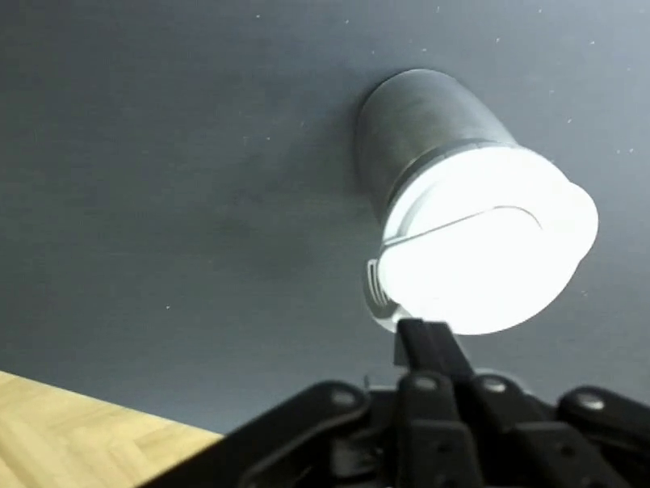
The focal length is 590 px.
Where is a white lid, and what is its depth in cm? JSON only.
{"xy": [490, 225], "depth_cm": 24.7}
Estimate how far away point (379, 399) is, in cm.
13.0
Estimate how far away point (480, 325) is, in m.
0.275
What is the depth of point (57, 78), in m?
0.453
